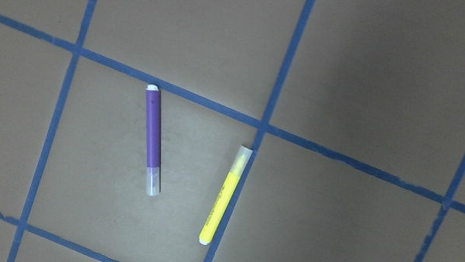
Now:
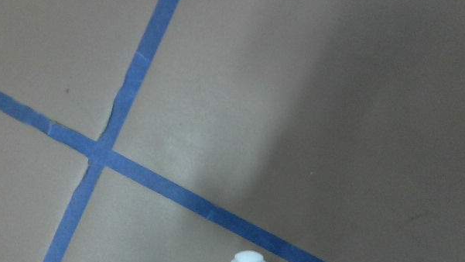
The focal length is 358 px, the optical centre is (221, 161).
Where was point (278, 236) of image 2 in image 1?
[176, 83]
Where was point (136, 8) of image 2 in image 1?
out of view
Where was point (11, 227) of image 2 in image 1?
[34, 94]
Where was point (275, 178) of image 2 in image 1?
[170, 52]
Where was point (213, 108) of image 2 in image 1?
[135, 17]
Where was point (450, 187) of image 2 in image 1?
[258, 48]
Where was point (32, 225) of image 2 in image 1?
[45, 92]
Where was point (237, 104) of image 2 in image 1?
[147, 14]
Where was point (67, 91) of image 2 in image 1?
[59, 15]
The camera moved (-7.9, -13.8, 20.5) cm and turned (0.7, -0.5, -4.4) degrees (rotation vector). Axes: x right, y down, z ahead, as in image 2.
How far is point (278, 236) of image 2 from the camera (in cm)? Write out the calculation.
In image 1: (176, 83)
Lens distortion: small
Without the rotation = (176, 83) rotated by (-0.7, 0.5, 4.4) degrees = (185, 85)
Parallax in y = 85 - 236 = -151 px
Pixels from centre = 85 - 161 = -76 px
Depth = (focal length * move down - pixels from centre * move ahead) / parallax = (358 * (-13.8) - (-76) * 20.5) / (-151) = (-4940.4 - (-1558)) / (-151) = -3382.4 / (-151) = 22.4 cm
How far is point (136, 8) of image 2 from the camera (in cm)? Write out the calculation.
In image 1: out of view, so can't triangulate
Depth by eye ≈ 21.3 cm
